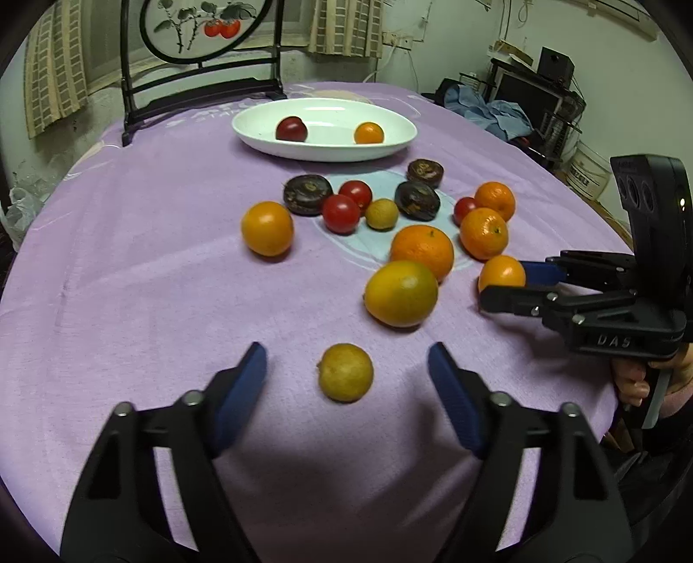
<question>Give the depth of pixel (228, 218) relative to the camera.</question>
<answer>~20.0 cm</answer>
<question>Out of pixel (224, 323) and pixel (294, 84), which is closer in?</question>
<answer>pixel (224, 323)</answer>
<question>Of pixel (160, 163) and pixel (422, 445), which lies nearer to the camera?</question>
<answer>pixel (422, 445)</answer>
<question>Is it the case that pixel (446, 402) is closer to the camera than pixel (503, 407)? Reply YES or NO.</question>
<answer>NO</answer>
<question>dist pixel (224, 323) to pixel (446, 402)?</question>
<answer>~12.1 cm</answer>
